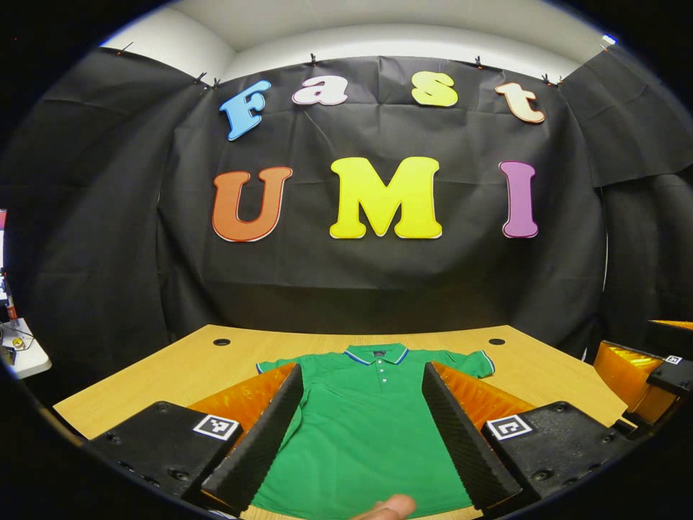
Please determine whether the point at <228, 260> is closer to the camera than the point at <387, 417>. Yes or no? No
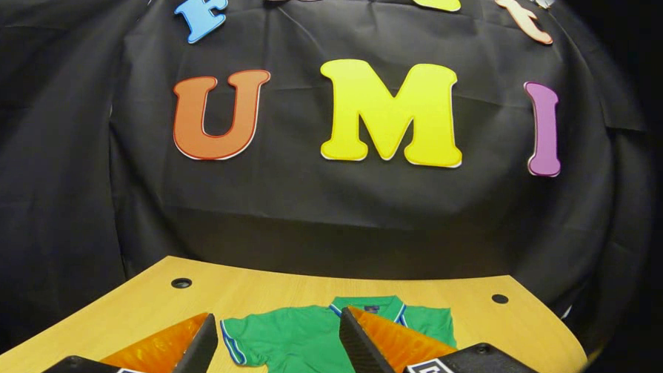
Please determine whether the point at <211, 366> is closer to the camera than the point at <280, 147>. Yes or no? Yes
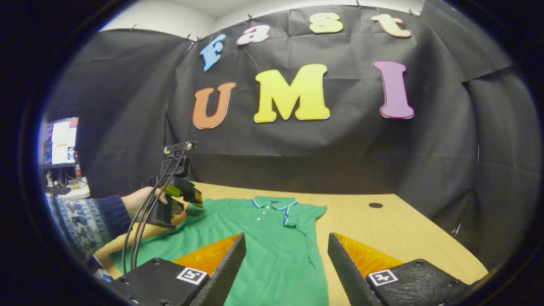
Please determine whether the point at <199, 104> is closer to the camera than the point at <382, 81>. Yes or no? No
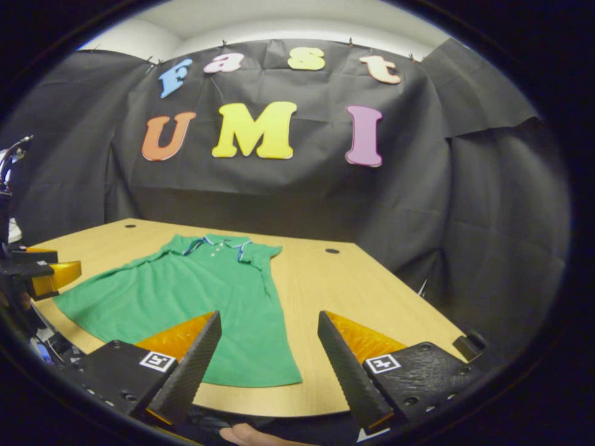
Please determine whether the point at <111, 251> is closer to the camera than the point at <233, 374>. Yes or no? No
